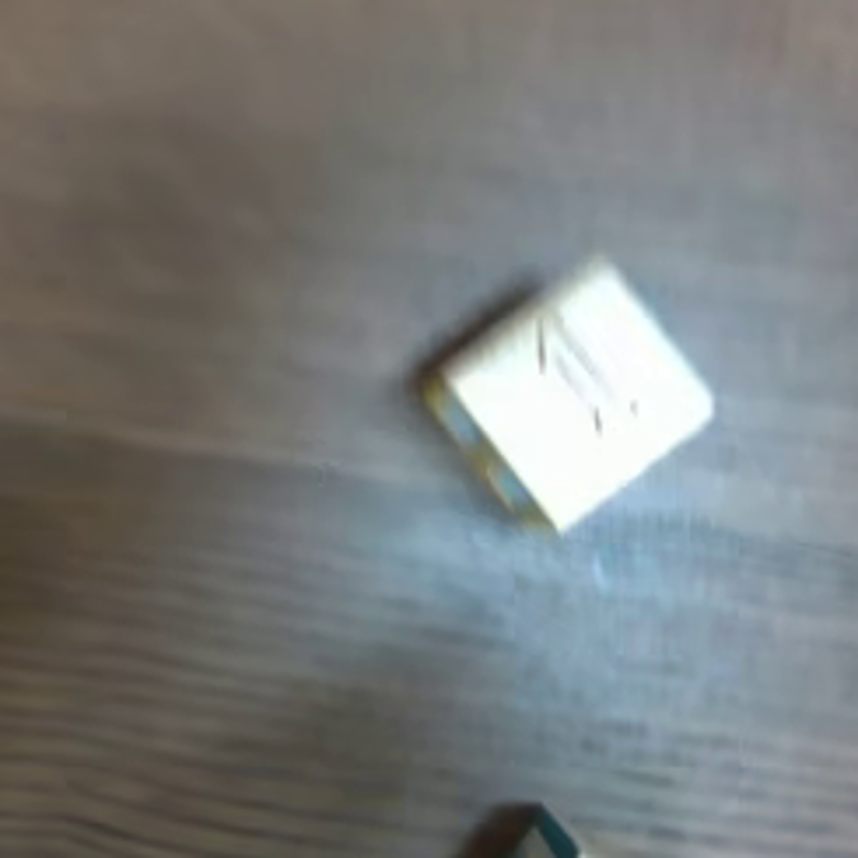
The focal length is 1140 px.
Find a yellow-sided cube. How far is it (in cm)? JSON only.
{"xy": [565, 397], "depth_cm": 17.2}
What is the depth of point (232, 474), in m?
0.203
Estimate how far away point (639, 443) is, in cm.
17.3
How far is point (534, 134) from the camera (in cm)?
20.4
